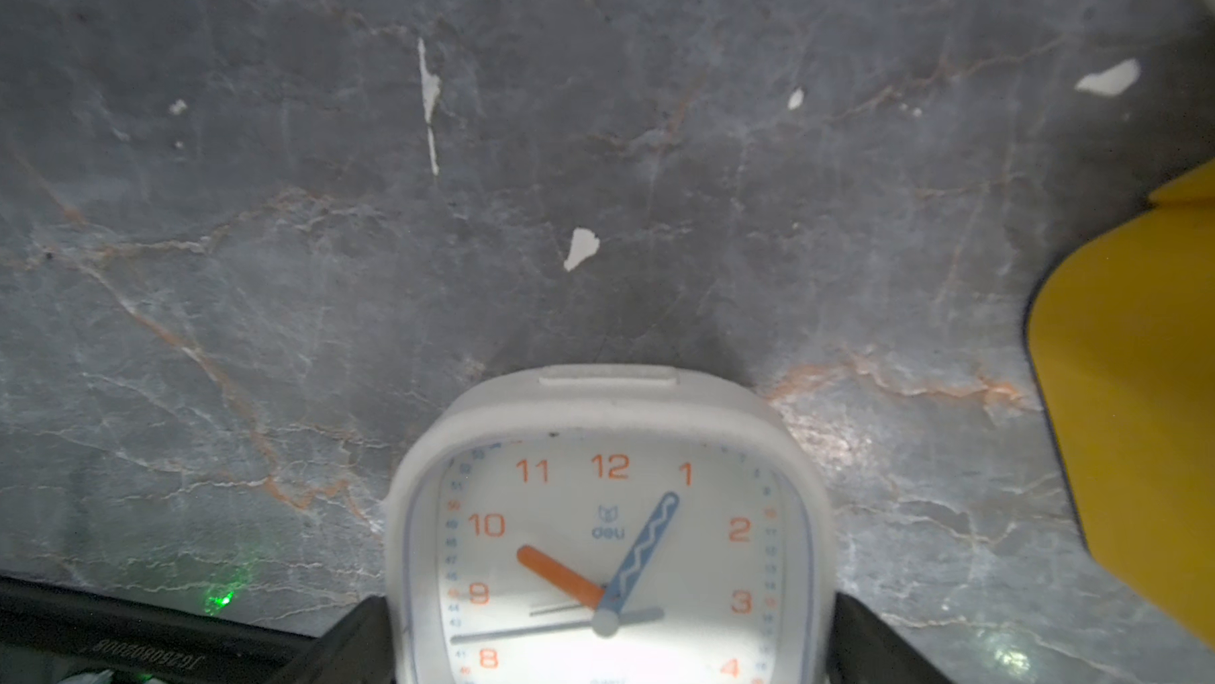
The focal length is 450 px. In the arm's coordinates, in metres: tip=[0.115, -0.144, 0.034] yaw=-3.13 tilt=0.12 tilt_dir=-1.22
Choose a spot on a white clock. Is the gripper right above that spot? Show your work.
White clock: at (609, 564)
Where the gripper would land: (610, 611)
Error right in the picture ≈ -0.001 m
Error up in the picture ≈ 0.011 m
Picture right, in the arm's axes = (cos(yaw), sin(yaw)) = (cos(-3.13), sin(-3.13)) = (-1.000, -0.012)
Picture up, in the arm's axes = (-sin(yaw), cos(yaw)) = (0.012, -1.000)
Move = error right × picture right + error up × picture up = -0.001 × (-1.000, -0.012) + 0.011 × (0.012, -1.000) = (0.001, -0.011) m
Goal = tip + move = (0.115, -0.144) + (0.001, -0.011) = (0.116, -0.155) m
Length of the move = √(0.001² + (-0.011)²) = 0.011 m
Lined up (within 0.02 m)? 0.011 < 0.02, so yes
